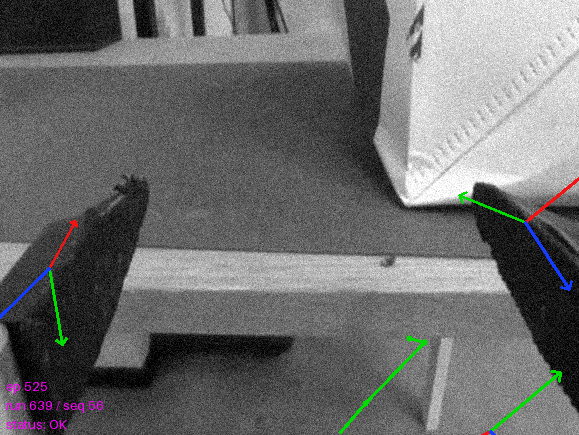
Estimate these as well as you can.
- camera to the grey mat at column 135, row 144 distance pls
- 362 mm
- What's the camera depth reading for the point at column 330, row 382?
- 1181 mm
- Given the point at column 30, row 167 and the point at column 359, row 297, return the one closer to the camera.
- the point at column 359, row 297
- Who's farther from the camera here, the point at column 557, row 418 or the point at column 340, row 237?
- the point at column 557, row 418
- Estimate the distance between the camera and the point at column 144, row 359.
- 1173 mm
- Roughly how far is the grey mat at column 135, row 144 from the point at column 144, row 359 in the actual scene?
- 938 mm
